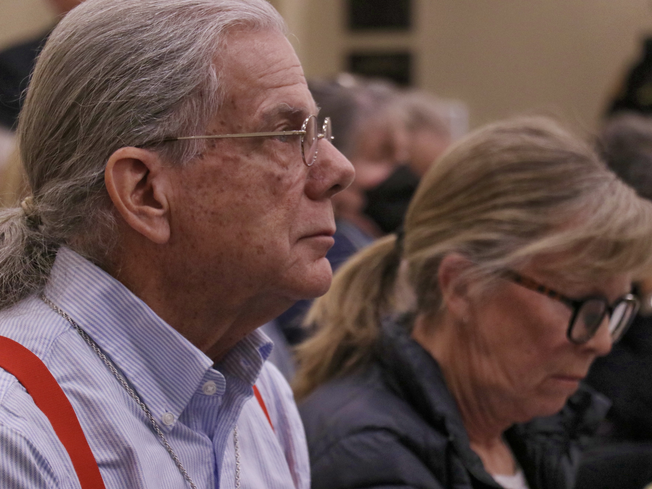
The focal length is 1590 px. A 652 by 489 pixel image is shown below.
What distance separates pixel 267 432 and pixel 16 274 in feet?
2.00

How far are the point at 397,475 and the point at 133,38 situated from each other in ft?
3.88

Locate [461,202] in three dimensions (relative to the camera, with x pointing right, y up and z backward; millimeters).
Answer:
(299, 93, -3506)

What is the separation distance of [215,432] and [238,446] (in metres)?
0.16

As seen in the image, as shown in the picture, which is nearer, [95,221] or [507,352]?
[95,221]

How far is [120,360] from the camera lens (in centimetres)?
208

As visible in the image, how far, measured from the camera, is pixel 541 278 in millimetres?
3393

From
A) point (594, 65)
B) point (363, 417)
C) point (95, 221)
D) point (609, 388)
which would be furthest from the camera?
point (594, 65)

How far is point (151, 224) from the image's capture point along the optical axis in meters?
2.14

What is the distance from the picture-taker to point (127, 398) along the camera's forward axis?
6.74 feet

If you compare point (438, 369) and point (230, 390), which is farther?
point (438, 369)

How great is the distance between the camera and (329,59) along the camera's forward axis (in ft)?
45.3

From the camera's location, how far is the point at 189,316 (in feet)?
7.34

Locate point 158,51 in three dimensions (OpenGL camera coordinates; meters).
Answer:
(-0.22, 0.26, -2.11)

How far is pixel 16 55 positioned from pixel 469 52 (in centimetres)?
747

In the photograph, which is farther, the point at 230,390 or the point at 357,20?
the point at 357,20

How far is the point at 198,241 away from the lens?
2.18 m

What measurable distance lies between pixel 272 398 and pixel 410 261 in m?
0.91

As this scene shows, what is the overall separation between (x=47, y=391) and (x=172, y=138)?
42 cm

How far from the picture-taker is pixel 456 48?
13.6 meters

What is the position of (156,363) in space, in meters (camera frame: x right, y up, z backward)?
(-0.23, -0.16, -2.13)

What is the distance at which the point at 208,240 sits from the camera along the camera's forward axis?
2177mm

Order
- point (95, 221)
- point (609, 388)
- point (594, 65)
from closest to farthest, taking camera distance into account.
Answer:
1. point (95, 221)
2. point (609, 388)
3. point (594, 65)
